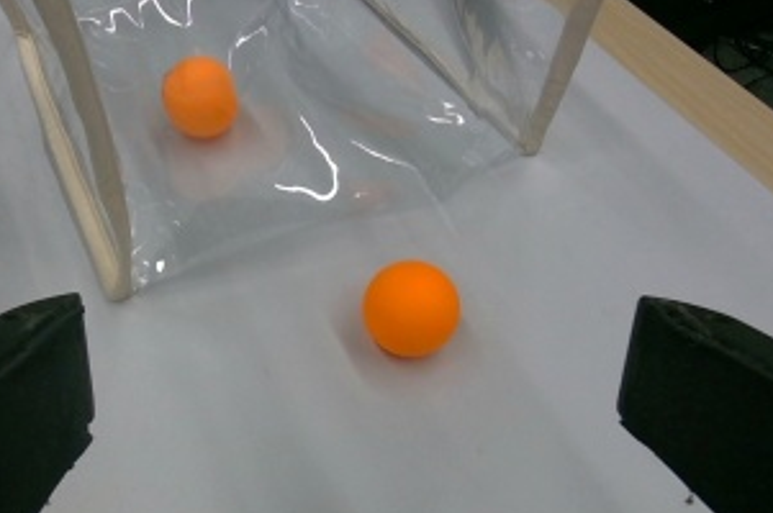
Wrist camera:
> Does the orange ball at (412, 296) surpass 2 cm in width? (Y/N)
Y
